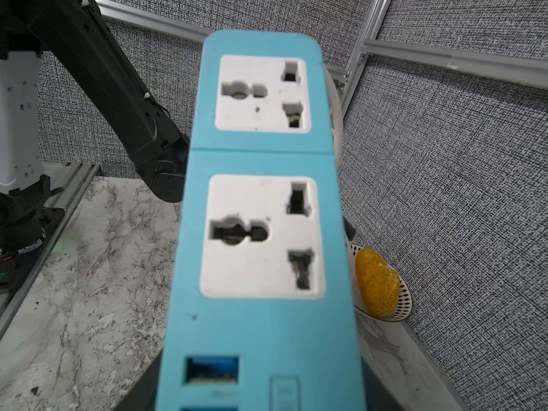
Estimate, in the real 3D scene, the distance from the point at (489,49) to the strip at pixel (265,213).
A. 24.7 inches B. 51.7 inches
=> A
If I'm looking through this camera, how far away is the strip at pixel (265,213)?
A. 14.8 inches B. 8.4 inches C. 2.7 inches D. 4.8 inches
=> C
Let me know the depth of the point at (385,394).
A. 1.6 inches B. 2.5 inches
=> B
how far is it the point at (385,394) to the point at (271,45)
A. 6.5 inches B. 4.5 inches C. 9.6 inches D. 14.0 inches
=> B
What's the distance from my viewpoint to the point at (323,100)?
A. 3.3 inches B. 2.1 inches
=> A
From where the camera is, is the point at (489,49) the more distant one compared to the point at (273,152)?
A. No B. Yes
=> B
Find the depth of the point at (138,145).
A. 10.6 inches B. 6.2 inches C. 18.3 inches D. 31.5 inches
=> A
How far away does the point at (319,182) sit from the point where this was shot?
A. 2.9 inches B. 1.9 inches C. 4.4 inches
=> A
